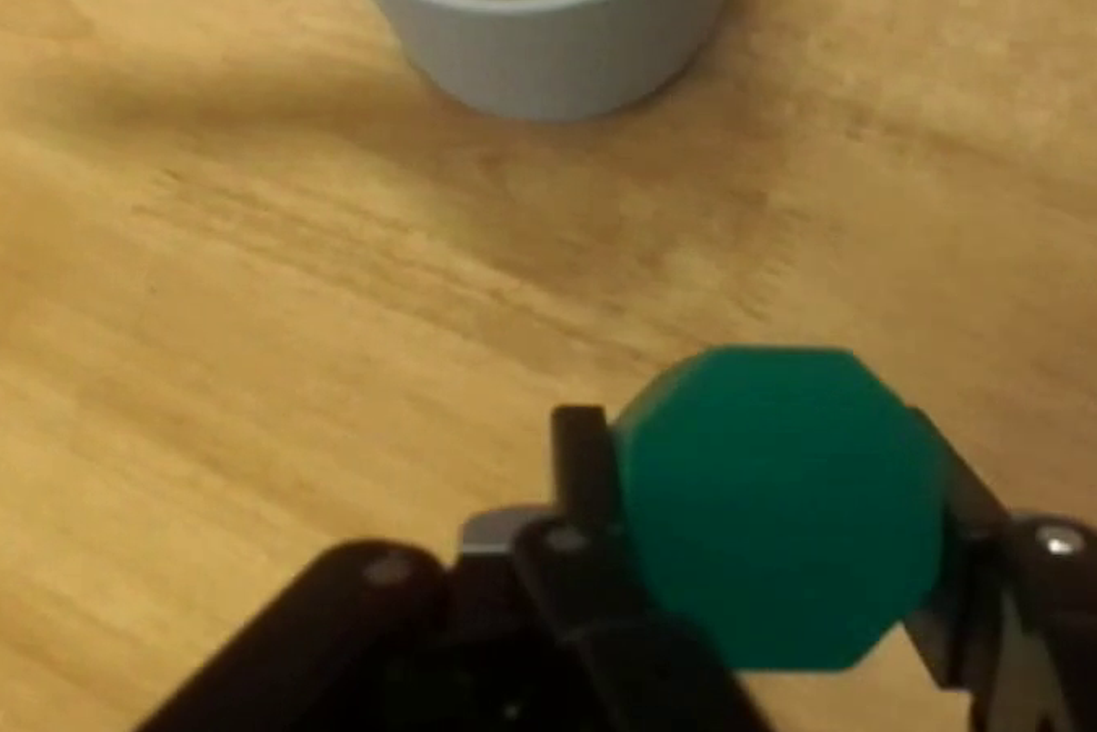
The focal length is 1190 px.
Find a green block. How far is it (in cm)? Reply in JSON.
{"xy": [779, 461], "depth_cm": 14.0}
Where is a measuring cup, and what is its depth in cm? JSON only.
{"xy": [548, 59], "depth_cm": 21.4}
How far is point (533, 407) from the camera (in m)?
0.239
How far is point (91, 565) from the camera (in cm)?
24.3
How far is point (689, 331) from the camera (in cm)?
23.9
